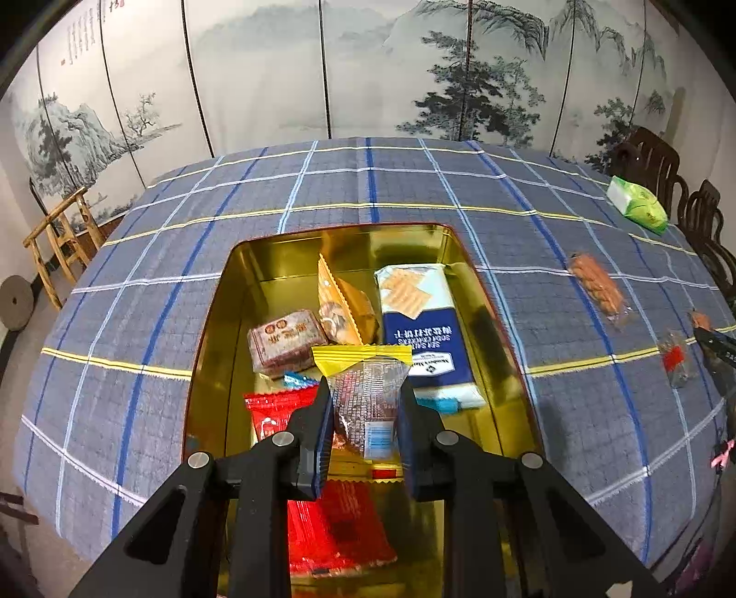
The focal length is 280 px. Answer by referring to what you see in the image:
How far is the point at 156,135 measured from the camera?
78.3cm

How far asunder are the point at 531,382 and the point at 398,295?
12.0cm

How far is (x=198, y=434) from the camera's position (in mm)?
123

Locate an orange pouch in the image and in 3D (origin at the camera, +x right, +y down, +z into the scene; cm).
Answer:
[342, 305], at (-1.4, -0.4, 16.7)

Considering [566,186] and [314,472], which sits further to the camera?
[566,186]

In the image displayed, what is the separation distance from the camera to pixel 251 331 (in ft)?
0.591

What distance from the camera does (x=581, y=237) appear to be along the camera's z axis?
290 mm

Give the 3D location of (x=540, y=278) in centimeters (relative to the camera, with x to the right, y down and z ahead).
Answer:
(17.1, -3.3, 24.1)

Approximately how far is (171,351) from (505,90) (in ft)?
4.029

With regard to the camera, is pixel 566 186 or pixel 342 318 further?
pixel 566 186

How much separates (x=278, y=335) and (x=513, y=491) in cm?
15.8

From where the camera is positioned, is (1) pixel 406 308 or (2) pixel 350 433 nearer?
(2) pixel 350 433

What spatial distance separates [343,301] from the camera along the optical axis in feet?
0.547

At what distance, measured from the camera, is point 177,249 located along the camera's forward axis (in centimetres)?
28.6

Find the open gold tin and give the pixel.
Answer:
(483, 285)

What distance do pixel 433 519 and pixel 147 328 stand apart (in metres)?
0.283

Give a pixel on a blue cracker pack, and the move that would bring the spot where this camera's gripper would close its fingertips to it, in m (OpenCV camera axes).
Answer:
(425,340), offset (0.039, -0.017, 0.052)

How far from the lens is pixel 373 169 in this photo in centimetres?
38.5

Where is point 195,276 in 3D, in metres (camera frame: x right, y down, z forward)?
(-0.177, -0.038, 0.255)

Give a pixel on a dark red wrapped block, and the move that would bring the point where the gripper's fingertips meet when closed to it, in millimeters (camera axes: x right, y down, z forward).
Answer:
[283, 347], offset (-52, -13, 43)

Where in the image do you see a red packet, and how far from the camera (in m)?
[331,506], 0.120 m

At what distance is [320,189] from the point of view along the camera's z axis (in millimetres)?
347
